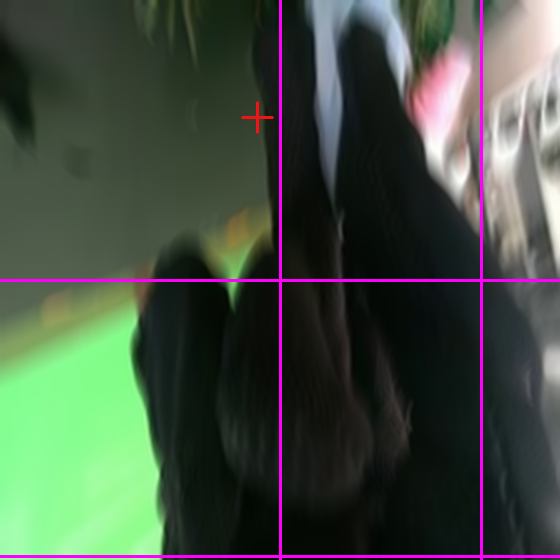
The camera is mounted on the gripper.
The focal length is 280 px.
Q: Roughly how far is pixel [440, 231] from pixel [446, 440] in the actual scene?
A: About 26mm
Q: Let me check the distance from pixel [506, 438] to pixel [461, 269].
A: About 20mm
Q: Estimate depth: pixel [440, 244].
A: About 62mm
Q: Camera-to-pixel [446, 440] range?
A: About 59mm
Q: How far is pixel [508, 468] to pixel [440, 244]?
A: About 28mm
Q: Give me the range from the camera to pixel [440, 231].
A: About 62mm
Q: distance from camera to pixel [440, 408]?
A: About 60mm
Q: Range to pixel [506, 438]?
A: About 54mm
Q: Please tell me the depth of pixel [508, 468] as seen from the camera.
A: About 54mm
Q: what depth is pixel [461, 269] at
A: About 61mm
